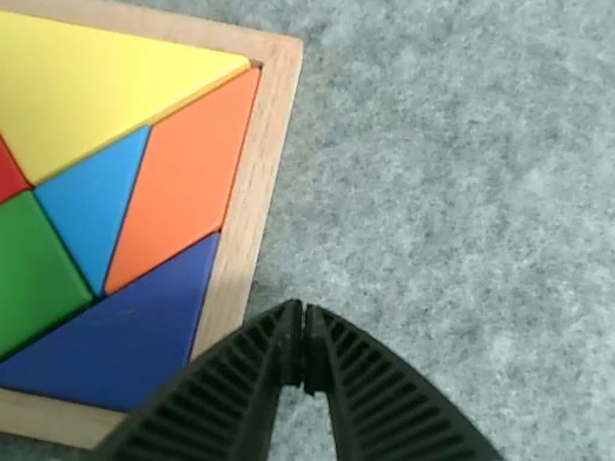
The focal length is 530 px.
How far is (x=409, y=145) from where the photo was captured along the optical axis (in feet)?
0.516

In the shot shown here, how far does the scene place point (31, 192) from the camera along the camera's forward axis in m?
0.145

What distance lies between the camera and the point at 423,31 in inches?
6.57

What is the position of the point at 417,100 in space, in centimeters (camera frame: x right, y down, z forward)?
(3.4, -4.0, 16.1)

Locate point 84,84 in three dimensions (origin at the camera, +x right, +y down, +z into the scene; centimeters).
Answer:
(-6.2, -4.1, 15.3)

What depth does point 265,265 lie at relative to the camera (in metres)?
0.150

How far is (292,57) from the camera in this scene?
15.7 centimetres

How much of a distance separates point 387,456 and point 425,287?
0.237 feet

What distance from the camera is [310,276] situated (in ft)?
0.490

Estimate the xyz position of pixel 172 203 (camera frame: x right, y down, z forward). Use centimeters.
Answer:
(-3.6, -0.7, 14.5)

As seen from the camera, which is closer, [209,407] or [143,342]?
[209,407]

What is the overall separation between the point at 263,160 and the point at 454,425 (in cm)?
9.0

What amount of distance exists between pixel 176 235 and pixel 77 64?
5.8cm

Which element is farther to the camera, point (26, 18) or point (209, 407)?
point (26, 18)

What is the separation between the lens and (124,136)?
0.491 ft

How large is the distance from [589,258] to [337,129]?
0.082 metres

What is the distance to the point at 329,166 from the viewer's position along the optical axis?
0.156 m

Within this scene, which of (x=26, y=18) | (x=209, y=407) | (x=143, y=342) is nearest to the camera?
(x=209, y=407)

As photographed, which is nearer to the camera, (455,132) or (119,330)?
(119,330)

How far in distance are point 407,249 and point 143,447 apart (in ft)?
0.295

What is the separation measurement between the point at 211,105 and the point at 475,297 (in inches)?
3.63

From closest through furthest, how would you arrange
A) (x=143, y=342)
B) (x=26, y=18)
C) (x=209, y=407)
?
(x=209, y=407), (x=143, y=342), (x=26, y=18)

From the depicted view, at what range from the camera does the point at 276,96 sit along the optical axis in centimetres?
15.4
